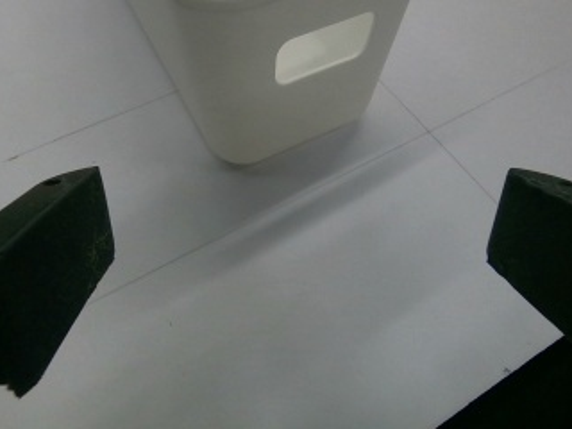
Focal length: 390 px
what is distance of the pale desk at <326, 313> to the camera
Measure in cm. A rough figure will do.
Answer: 16 cm.
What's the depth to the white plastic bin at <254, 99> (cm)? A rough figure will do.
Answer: 15 cm.
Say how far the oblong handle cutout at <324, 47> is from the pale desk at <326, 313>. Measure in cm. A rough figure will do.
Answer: 15 cm.
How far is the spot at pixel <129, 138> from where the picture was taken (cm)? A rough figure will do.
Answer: 20 cm.
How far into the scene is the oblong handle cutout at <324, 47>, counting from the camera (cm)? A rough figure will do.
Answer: 23 cm.
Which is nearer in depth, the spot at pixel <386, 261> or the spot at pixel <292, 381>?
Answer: The spot at pixel <292, 381>.
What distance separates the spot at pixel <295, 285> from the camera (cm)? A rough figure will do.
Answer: 17 cm.
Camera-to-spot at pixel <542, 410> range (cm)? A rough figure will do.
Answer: 15 cm.
